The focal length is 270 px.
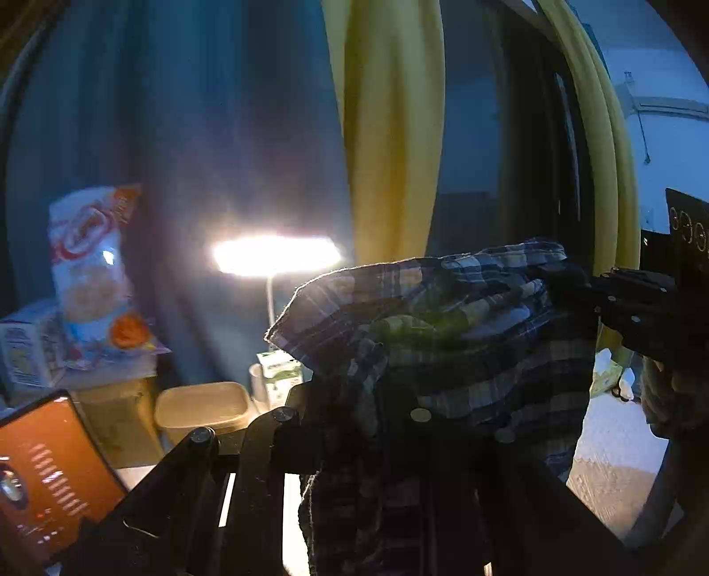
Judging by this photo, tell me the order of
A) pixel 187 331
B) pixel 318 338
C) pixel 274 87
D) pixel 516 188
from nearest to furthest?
1. pixel 318 338
2. pixel 274 87
3. pixel 187 331
4. pixel 516 188

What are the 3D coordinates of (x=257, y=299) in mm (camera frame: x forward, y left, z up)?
(419, 150, -9)

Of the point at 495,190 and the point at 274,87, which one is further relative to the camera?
the point at 495,190

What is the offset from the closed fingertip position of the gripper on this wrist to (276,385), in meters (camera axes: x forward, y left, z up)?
(0.291, 0.123, -0.117)

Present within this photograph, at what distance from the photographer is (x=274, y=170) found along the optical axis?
1.167 feet

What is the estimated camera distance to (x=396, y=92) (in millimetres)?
381

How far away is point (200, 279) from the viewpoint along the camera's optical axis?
37.5 centimetres

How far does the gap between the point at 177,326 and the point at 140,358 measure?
9.3cm

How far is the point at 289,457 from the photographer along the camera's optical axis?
69 millimetres

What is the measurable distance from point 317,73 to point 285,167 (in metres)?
0.157

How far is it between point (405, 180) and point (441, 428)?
1.438ft

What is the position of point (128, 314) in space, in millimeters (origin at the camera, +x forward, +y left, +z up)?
(306, 331, -31)

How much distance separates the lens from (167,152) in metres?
0.300

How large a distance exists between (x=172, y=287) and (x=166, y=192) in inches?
5.89

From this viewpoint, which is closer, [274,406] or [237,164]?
[237,164]

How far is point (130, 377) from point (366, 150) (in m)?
0.519

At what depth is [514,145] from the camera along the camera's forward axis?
2.878ft

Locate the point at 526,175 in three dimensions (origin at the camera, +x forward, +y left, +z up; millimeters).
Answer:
(874, -720, 486)

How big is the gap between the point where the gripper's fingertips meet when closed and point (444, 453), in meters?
0.074

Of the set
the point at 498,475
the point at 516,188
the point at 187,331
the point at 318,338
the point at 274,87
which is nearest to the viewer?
the point at 498,475

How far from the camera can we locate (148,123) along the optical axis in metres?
0.274

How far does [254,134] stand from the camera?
33.2cm

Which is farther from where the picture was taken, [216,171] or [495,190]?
[495,190]

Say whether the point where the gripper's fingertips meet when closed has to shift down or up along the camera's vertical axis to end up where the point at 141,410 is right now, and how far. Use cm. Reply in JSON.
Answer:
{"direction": "down", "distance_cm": 12.0}

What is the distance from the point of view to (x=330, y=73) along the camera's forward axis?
0.991ft

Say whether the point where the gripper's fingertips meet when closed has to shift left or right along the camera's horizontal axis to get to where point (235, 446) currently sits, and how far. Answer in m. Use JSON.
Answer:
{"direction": "left", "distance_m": 0.036}
